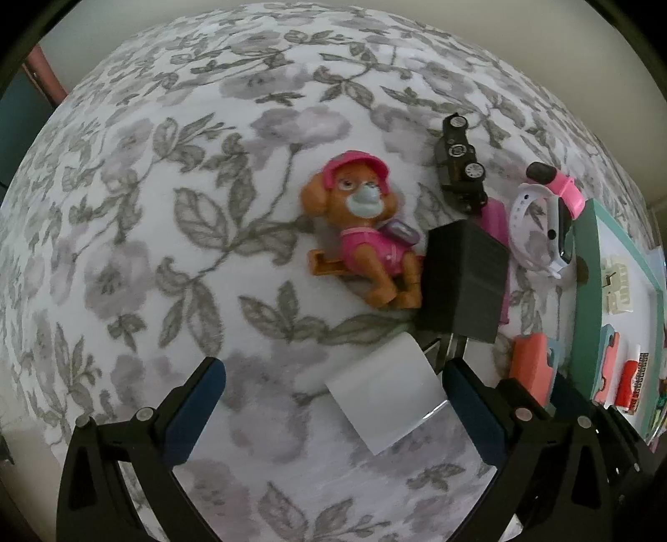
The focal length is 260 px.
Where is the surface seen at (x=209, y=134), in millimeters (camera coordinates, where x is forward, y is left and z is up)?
(154, 90, 102)

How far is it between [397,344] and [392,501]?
103 mm

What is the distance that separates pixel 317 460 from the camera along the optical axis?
0.355ft

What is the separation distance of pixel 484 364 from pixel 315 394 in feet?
0.324

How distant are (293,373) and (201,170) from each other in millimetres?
140

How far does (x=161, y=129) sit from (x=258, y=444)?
243mm

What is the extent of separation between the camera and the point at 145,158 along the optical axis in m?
0.149

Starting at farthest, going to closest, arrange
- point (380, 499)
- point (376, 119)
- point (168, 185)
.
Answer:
point (376, 119)
point (168, 185)
point (380, 499)

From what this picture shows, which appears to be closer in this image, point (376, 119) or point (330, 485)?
point (330, 485)

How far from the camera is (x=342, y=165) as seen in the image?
113 millimetres

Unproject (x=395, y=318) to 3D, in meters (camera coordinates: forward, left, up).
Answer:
(0.129, -0.032, -0.024)

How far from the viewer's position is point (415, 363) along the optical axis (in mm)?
100

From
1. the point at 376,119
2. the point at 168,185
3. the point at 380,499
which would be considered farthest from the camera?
the point at 376,119

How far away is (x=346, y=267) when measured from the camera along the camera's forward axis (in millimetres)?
124

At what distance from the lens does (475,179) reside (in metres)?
0.118

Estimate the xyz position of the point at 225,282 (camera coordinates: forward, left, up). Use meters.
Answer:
(0.130, 0.058, -0.006)

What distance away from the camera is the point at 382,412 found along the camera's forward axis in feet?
0.309

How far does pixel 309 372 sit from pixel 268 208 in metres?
0.092

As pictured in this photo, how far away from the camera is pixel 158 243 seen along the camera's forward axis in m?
0.133

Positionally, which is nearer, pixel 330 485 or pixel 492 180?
pixel 330 485

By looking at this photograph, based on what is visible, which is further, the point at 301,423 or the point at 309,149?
the point at 309,149

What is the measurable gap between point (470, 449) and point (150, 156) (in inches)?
12.00

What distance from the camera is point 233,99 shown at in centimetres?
16.5
